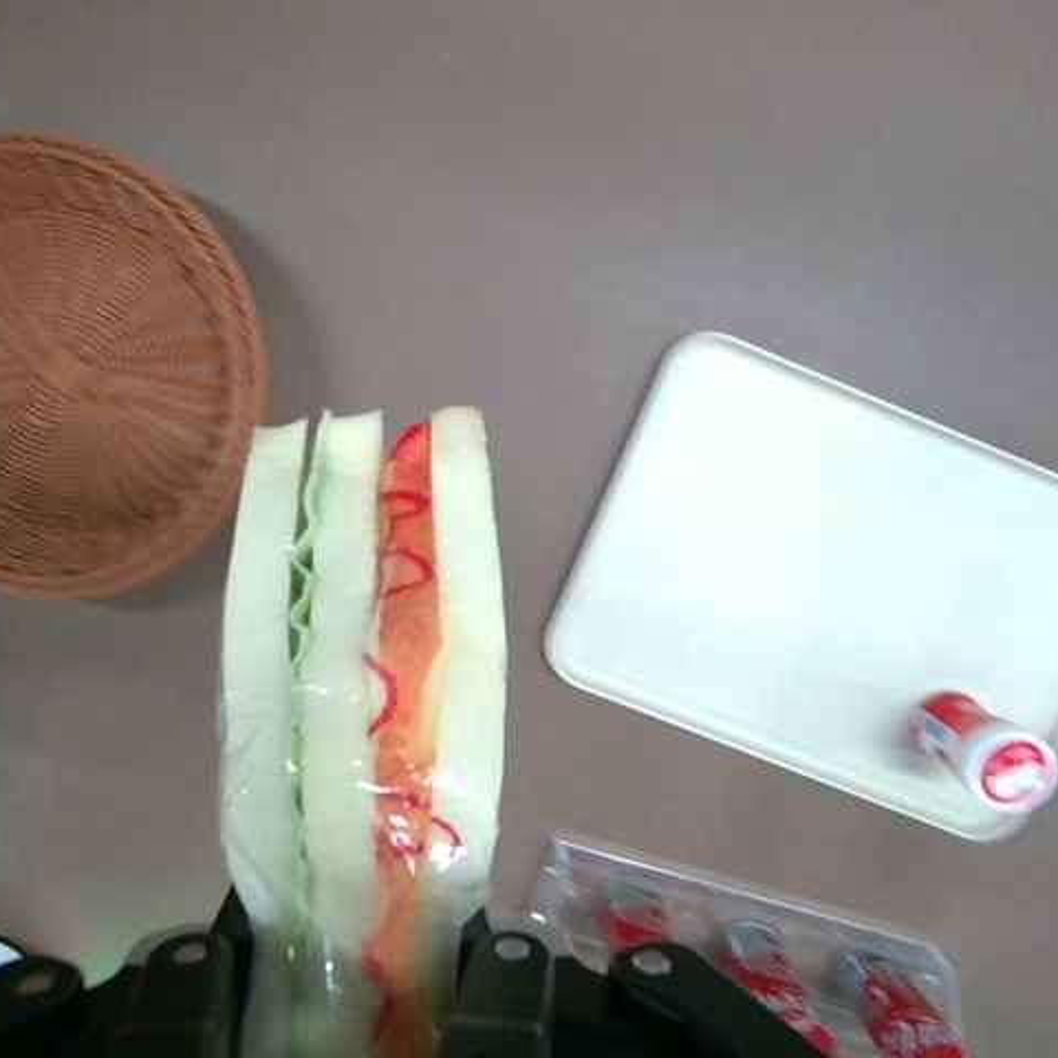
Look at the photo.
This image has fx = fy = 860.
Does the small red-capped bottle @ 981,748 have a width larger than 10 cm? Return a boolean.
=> false
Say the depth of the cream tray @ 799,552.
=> The distance between the lens and the cream tray @ 799,552 is 60.0 cm.
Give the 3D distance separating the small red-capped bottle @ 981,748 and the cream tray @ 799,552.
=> Taking depth into account, the small red-capped bottle @ 981,748 and the cream tray @ 799,552 are 16.9 cm apart.
